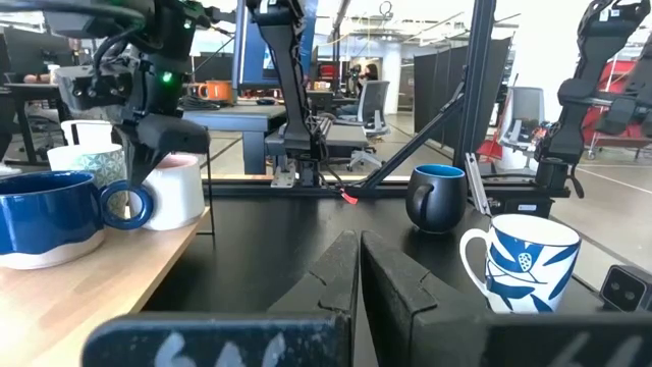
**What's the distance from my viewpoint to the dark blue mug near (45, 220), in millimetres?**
343 millimetres.

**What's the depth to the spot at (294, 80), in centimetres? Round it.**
62 centimetres.

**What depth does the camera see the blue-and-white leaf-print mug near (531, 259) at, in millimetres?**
316 millimetres.

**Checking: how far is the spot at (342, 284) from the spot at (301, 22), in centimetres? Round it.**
58 centimetres.

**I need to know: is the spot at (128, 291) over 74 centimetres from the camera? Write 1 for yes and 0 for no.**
0

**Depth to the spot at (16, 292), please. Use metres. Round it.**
0.32 metres.

